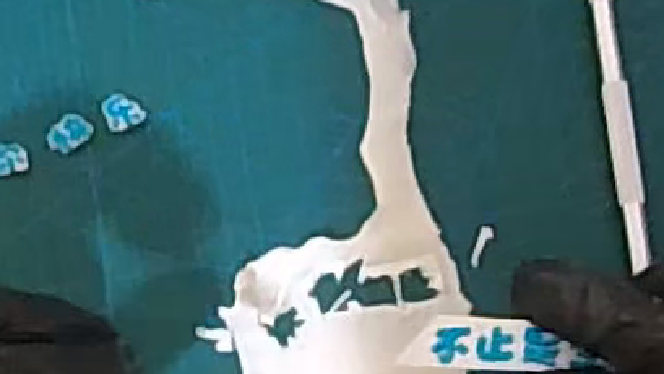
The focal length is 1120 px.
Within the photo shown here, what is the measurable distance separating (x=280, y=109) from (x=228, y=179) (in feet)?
0.093

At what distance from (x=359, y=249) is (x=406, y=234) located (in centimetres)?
1.6

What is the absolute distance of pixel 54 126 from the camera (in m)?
0.363

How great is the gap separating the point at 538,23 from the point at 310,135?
0.083m

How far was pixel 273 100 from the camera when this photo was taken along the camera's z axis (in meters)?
0.365

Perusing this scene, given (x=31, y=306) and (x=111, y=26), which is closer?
(x=31, y=306)

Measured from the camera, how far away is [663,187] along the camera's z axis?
14.02 inches

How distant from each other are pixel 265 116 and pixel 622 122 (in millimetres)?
115

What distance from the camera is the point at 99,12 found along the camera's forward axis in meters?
0.369

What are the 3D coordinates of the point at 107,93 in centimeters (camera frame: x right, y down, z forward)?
(-7.2, -3.0, 36.5)

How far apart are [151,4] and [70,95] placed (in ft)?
0.129

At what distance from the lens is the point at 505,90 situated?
14.27 inches

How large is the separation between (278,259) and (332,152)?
1.55 inches

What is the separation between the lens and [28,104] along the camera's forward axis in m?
0.365

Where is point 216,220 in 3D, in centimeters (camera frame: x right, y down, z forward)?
(-3.7, 1.1, 36.0)

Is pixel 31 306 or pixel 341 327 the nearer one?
pixel 31 306

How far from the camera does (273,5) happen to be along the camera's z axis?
0.367 m

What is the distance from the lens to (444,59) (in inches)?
14.31

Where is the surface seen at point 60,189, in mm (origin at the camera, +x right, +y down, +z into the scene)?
(-87, 1, 361)

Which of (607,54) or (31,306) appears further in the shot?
(607,54)

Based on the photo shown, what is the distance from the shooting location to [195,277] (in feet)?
1.164
